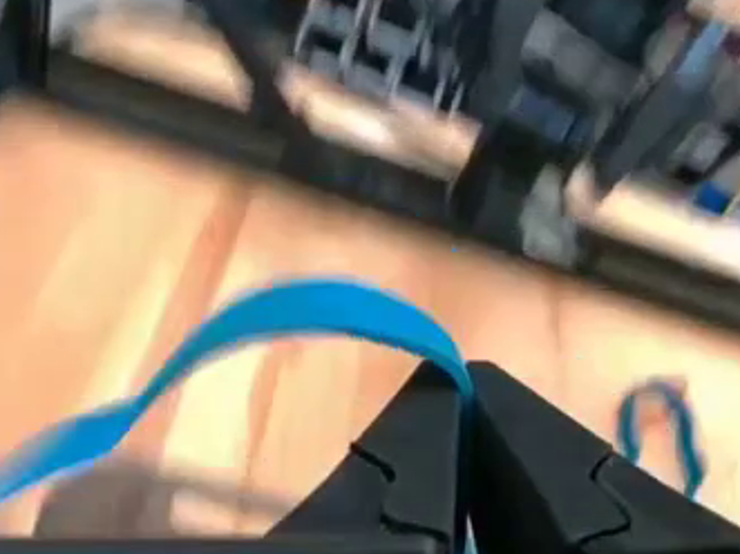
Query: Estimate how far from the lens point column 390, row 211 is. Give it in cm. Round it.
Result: 55 cm.
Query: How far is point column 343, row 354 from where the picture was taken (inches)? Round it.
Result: 17 in.
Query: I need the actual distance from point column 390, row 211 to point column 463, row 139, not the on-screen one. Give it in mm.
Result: 150 mm.
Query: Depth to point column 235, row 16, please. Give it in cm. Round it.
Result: 47 cm.
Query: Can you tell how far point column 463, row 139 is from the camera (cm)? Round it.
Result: 66 cm.
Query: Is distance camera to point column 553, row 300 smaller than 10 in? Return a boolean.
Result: False
